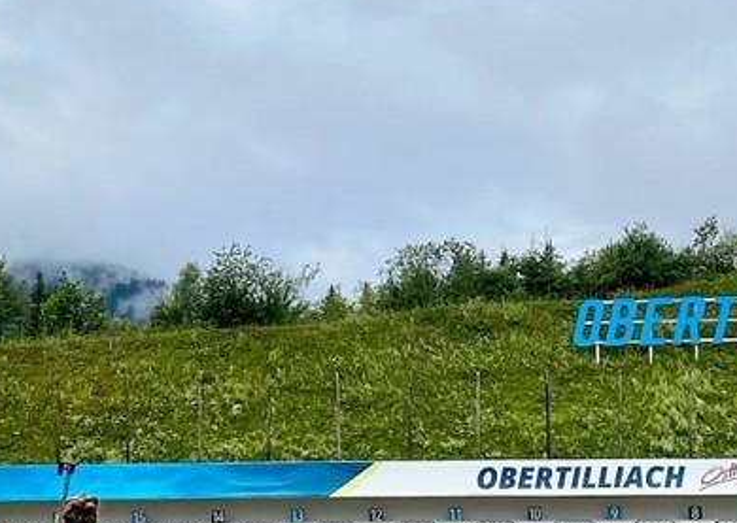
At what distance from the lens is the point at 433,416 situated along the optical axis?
6247 centimetres

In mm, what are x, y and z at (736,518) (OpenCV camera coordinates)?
(12435, 8682, 45868)

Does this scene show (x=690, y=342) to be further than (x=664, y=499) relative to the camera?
Yes

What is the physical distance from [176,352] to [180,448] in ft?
47.8

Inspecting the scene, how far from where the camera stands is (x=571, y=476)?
45263 millimetres

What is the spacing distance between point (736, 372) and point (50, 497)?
32.8m

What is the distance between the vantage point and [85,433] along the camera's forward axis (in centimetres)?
6485

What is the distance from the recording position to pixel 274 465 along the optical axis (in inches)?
1850

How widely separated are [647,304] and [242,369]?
20.9 meters

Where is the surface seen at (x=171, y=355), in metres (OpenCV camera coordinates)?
(-10.61, 5.14, 75.71)

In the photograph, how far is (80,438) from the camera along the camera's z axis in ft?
211

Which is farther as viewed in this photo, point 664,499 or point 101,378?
point 101,378

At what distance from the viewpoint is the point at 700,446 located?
5644 cm

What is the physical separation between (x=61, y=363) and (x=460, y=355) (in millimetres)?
21467

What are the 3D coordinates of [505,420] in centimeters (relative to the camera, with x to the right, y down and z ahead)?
(606, 702, 6096)

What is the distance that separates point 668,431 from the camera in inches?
2284

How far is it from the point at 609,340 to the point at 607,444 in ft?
40.7

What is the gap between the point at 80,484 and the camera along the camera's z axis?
159 feet

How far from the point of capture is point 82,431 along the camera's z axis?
65.1 metres

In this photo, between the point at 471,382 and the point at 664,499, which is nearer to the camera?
the point at 664,499

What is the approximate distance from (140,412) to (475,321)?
21355 millimetres
